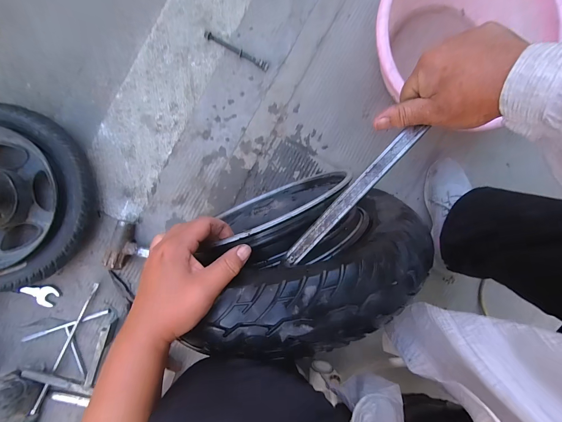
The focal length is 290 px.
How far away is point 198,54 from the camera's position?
601 millimetres

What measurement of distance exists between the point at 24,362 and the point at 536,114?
2.947ft

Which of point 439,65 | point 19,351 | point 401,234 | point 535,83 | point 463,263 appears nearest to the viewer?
point 535,83

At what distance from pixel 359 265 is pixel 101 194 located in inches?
21.98

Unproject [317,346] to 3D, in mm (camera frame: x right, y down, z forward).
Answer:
(33, 124, 264)

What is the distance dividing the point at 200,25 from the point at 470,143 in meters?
0.615

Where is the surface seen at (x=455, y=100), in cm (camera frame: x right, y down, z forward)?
(14.6, -9.3, 24.0)

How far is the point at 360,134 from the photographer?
0.620 metres

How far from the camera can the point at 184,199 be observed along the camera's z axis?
0.613 meters

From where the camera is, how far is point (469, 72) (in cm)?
22.6

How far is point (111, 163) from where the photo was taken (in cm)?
59.5

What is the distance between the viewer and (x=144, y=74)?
1.953 feet

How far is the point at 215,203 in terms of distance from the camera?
0.617m

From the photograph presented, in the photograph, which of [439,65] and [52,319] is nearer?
[439,65]

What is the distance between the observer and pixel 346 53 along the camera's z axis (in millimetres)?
616

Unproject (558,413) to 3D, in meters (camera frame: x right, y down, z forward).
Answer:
(0.163, 0.119, 0.169)

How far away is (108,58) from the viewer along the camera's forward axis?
0.583m

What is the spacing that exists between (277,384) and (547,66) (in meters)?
0.329

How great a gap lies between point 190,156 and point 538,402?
605 millimetres

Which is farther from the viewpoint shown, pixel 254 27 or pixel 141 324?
pixel 254 27

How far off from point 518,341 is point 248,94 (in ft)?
1.916

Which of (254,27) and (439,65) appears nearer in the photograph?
(439,65)

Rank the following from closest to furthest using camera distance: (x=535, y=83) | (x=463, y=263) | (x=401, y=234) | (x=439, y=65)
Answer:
(x=535, y=83) → (x=439, y=65) → (x=401, y=234) → (x=463, y=263)
